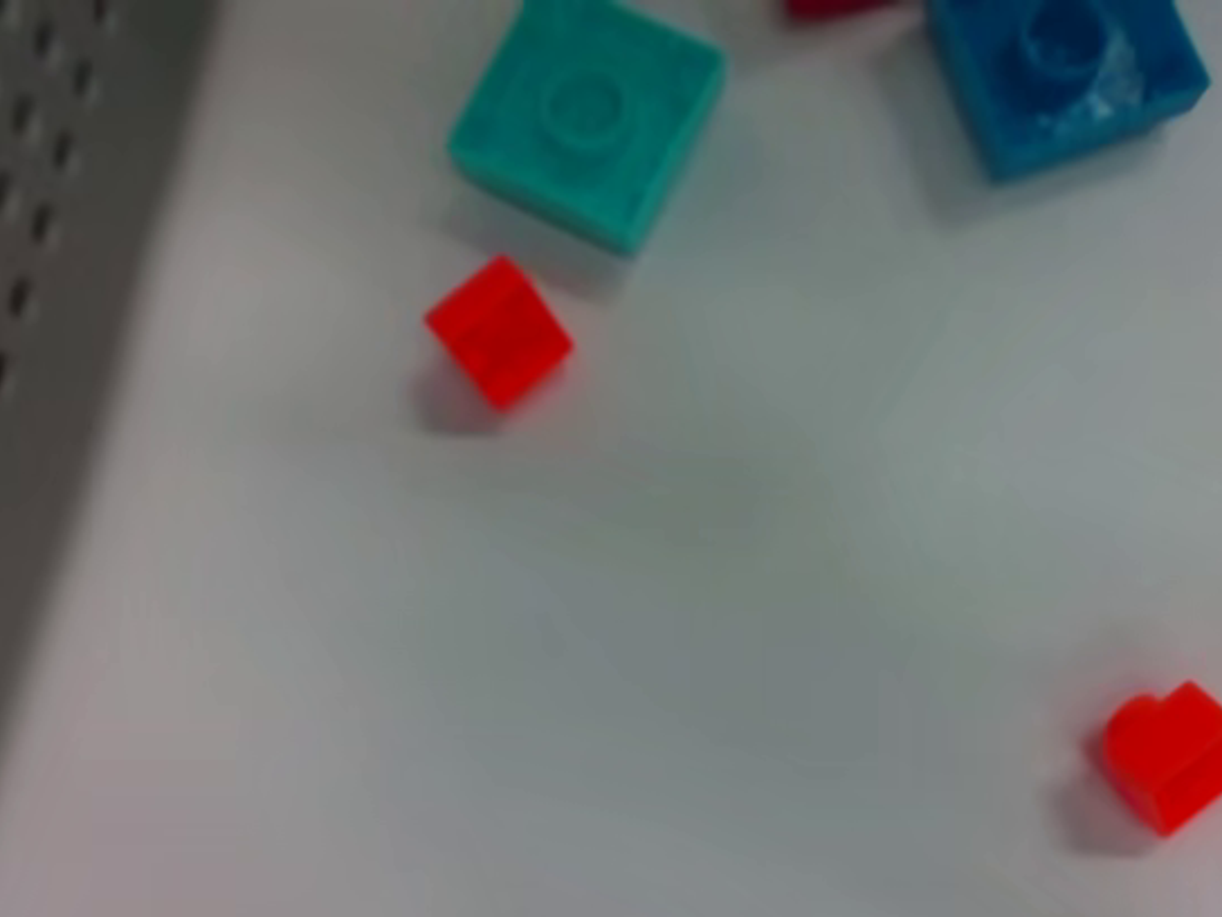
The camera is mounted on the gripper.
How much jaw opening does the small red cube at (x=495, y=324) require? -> 16mm
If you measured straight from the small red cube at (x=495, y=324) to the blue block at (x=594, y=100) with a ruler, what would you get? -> 39mm
